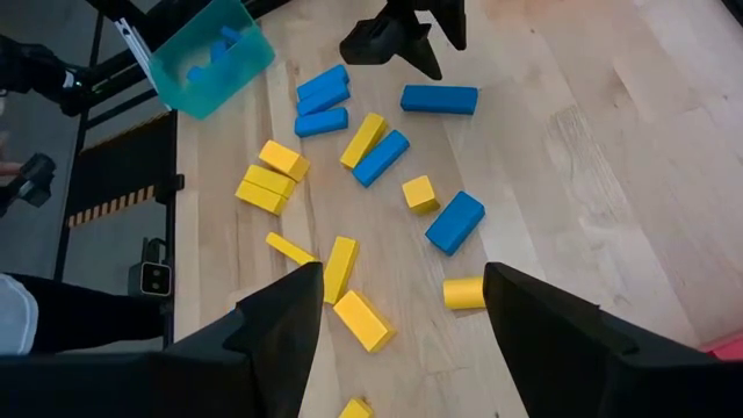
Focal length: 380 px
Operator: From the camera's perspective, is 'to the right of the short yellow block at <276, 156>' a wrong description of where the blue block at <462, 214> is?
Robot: no
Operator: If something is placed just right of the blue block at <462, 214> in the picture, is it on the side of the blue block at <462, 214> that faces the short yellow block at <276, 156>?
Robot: no
